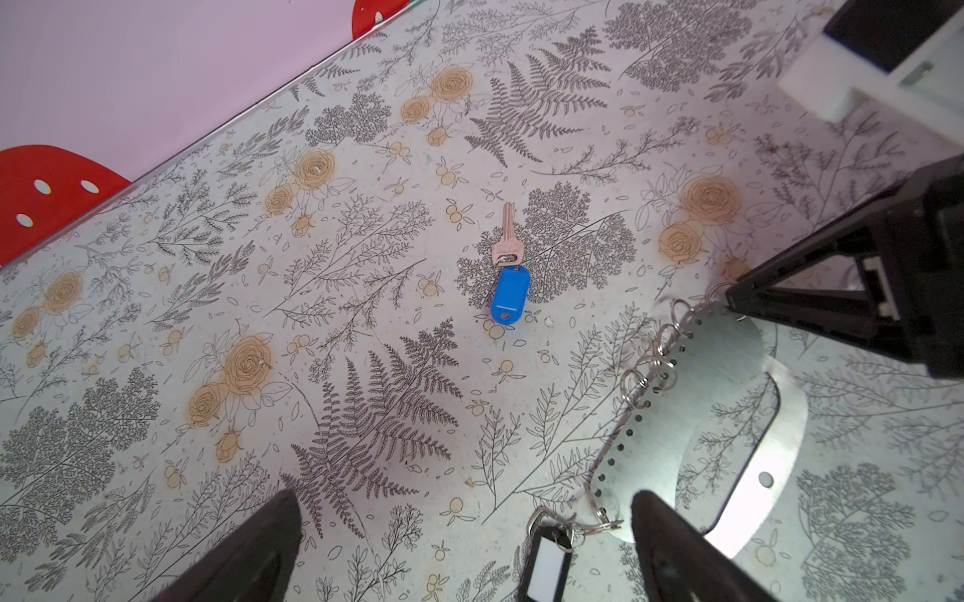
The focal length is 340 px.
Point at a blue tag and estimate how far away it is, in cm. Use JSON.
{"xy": [513, 277], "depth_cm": 24.4}
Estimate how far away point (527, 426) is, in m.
0.220
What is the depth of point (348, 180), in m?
0.303
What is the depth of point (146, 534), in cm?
23.9
